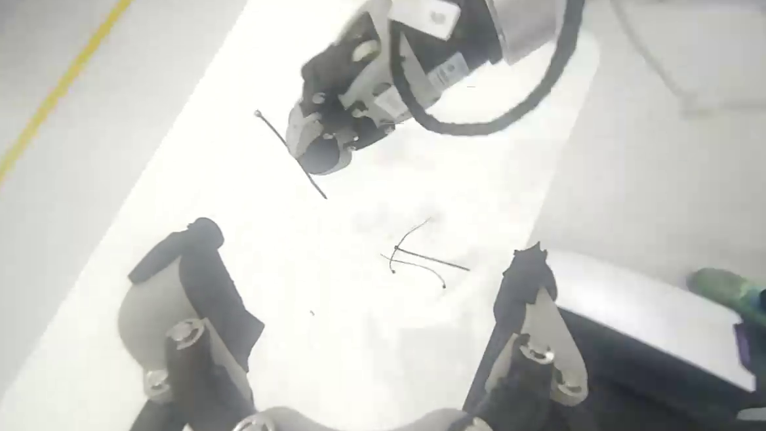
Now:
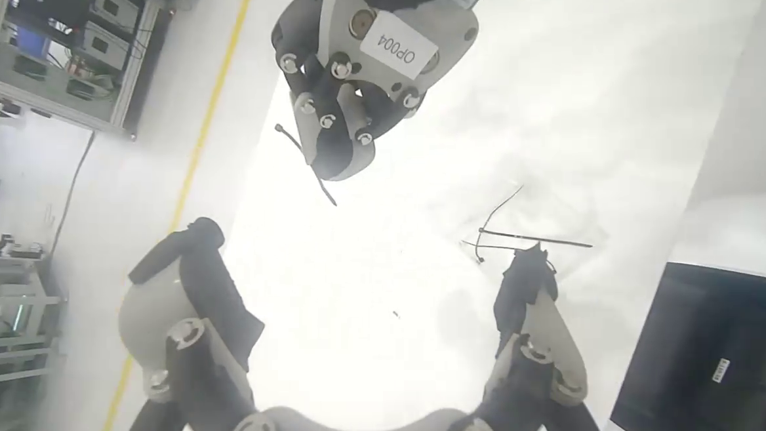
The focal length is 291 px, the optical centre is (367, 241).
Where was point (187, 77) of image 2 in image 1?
[53, 3]
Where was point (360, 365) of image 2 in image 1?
[270, 362]
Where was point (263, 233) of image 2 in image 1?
[169, 219]
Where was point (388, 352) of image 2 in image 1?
[301, 349]
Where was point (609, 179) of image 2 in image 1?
[484, 224]
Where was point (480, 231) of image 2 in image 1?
[395, 248]
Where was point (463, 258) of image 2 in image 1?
[381, 270]
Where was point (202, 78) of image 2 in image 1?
[79, 13]
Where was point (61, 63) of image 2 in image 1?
out of view
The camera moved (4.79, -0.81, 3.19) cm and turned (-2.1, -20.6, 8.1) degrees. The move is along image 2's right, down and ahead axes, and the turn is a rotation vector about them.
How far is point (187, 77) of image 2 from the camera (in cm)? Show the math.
Same point in image 1: (53, 3)
Lens distortion: small
Without the rotation = (53, 3) rotated by (2.1, 20.6, -8.1) degrees = (196, 79)
Disparity in x = 196 - 187 = 9 px, too small to triangulate
Estimated depth ≈ 220.1 cm
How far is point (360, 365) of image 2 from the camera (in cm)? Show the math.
Same point in image 1: (270, 362)
Lens distortion: small
Without the rotation = (270, 362) rotated by (2.1, 20.6, -8.1) degrees = (394, 350)
Disparity in x = 394 - 360 = 34 px
Pixels from centre = 394 - 367 = 27 px
Depth = (focal length * move right - pixels from centre * move ahead) / disparity = (291 * 4.79 - 27 * 3.19) / 34 = (1393.89 - 86.13) / 34 = 1307.76 / 34 = 38.5 cm
